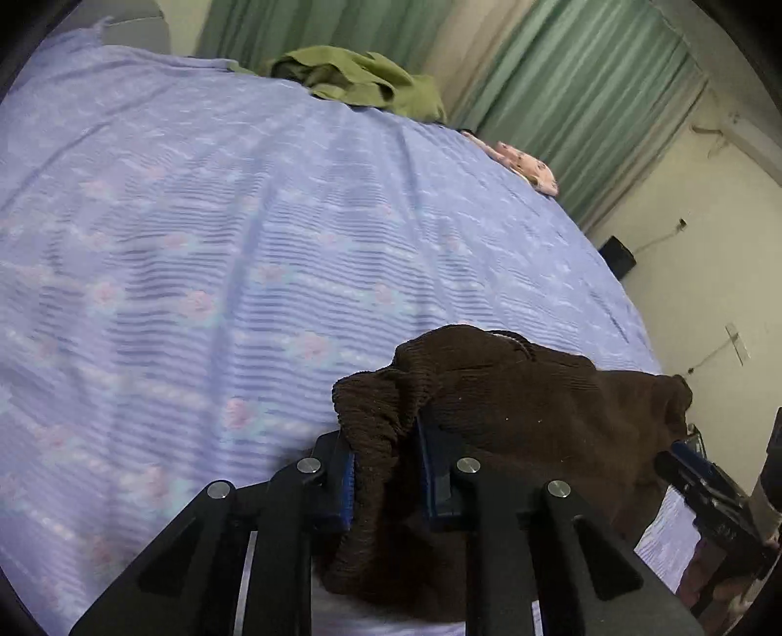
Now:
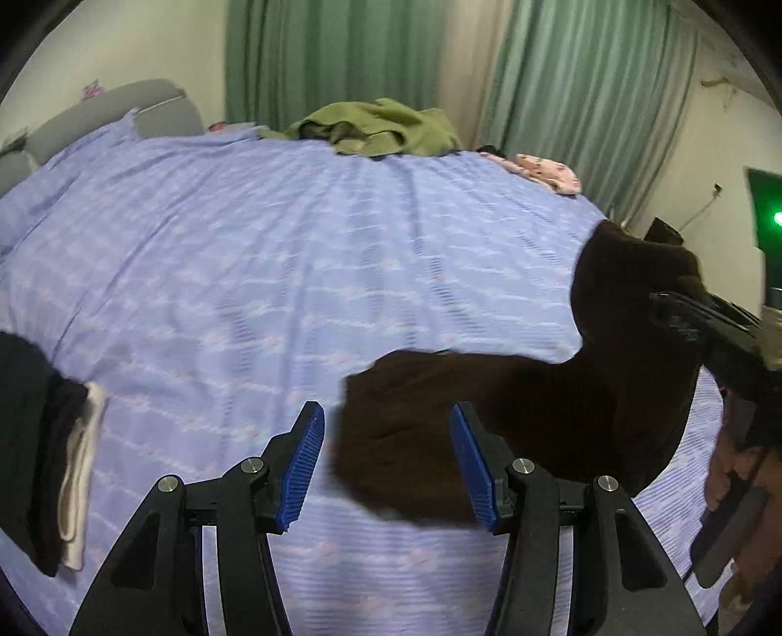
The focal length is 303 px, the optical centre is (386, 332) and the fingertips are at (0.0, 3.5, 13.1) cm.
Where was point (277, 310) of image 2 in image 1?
[216, 249]
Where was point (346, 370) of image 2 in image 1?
[324, 366]
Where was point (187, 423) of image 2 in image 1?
[53, 446]
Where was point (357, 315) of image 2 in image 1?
[340, 275]
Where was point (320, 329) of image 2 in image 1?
[281, 290]
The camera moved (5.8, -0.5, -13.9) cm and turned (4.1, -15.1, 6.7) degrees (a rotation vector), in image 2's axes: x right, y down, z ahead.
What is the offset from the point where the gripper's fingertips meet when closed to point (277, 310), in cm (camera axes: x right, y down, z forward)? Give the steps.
Same point in image 1: (216, 249)
Lens distortion: too large to triangulate
Depth ≈ 34.9 cm
Right of the camera ≈ -13.3 cm
Down from the camera ≈ -2.6 cm
Offset = (right, down, depth) - fingertips = (-13.3, -2.6, 34.9) - (0.0, 3.5, 13.1) = (-13.3, -6.1, 21.8) cm
Between the fingers? no
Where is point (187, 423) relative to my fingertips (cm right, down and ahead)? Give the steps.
Same point in image 1: (53, 446)
Lens distortion: too large to triangulate
Depth ≈ 25.4 cm
Right of the camera ≈ -20.7 cm
Down from the camera ≈ 9.4 cm
Offset = (right, down, depth) - fingertips = (-20.7, 9.4, 25.4) - (0.0, 3.5, 13.1) = (-20.7, 5.9, 12.3) cm
Between the fingers? no
